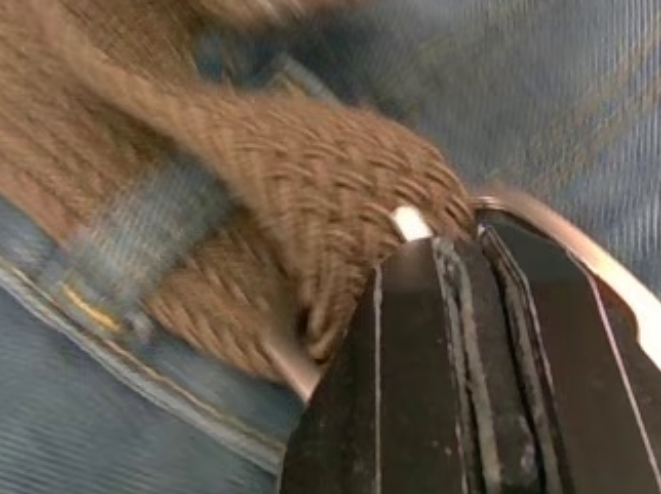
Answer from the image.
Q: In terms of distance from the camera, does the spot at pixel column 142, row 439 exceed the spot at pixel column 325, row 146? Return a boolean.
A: True
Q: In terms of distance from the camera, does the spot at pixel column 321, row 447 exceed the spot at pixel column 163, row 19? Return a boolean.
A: False
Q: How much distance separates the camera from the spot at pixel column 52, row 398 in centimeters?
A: About 13.8 cm.
